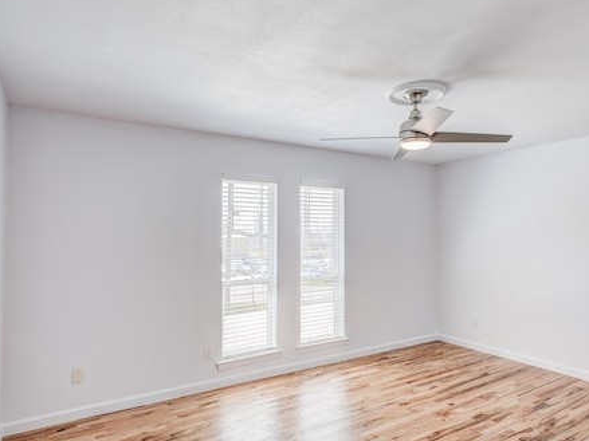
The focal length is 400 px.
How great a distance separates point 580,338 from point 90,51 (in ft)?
15.7

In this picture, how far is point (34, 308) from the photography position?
328 cm

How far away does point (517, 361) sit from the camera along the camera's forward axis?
4.31 metres

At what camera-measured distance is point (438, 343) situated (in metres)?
5.17

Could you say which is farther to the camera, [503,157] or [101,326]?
[503,157]

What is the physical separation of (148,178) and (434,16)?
9.01ft

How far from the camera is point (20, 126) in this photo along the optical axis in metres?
3.33

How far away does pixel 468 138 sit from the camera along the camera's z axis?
8.96 ft

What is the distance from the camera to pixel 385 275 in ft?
16.3

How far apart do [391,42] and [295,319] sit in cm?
304

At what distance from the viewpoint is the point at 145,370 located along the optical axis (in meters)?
3.62

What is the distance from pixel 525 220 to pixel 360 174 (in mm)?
1996

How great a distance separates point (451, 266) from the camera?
5.24 m

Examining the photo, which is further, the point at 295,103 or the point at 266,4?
the point at 295,103

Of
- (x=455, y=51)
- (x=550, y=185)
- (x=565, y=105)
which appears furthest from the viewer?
(x=550, y=185)

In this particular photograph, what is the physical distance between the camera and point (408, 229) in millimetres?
5203

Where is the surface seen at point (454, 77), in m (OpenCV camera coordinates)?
(1.02, -0.91, 2.49)

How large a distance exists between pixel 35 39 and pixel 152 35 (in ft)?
2.04

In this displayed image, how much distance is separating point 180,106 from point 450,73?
1.98 meters

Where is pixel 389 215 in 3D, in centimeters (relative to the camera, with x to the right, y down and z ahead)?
(124, -6, 505)

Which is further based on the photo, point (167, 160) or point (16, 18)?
point (167, 160)

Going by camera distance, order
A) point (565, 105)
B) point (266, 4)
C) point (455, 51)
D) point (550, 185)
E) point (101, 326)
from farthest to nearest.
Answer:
point (550, 185) → point (101, 326) → point (565, 105) → point (455, 51) → point (266, 4)

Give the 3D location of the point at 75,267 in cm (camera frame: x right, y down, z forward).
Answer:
(-175, 39, 343)
